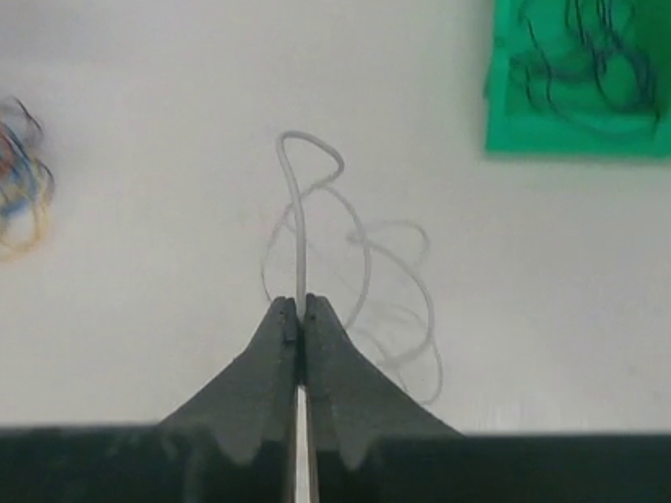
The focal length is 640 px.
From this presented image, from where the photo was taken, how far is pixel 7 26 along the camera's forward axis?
1.784ft

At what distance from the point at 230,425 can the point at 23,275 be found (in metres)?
0.47

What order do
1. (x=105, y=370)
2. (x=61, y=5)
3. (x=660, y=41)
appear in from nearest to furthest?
(x=660, y=41)
(x=105, y=370)
(x=61, y=5)

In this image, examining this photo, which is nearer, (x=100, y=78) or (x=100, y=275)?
(x=100, y=275)

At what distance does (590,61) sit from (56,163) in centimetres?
41.9

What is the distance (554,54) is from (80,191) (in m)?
0.38

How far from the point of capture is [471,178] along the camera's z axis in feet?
1.51

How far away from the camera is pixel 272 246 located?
0.47m

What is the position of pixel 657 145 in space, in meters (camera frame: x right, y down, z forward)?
(0.208, -0.069, 0.417)

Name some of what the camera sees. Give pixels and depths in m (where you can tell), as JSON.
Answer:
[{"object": "thin white wire", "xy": [300, 197]}, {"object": "green tray", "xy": [582, 142], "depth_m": 0.426}]

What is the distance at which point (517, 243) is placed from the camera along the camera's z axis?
0.45m

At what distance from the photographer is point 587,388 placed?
0.42 m

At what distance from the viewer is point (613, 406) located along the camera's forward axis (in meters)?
0.41

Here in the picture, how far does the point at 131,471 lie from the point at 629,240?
1.492 feet

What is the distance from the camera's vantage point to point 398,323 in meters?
0.44

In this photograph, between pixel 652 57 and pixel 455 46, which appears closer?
pixel 652 57

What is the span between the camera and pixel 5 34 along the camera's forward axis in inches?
21.34

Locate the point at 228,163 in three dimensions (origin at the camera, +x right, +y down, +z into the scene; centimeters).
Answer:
(-8.3, -6.8, 48.6)
